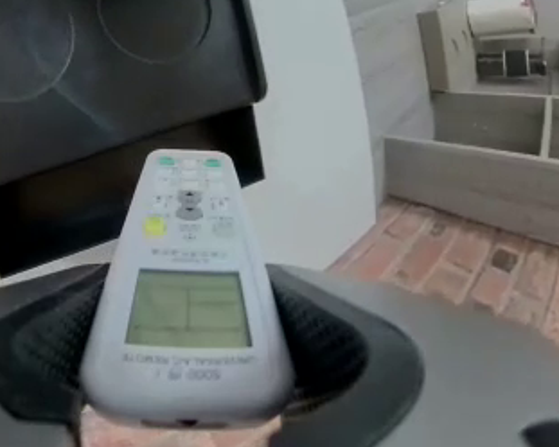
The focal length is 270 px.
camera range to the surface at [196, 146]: 212 millimeters.
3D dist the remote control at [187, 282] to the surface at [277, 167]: 274 millimeters.
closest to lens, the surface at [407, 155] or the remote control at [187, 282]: The remote control at [187, 282].
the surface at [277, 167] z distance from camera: 342 millimeters.
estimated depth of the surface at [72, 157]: 136 millimeters.
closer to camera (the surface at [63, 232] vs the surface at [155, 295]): The surface at [155, 295].
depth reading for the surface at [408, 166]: 524 millimeters.
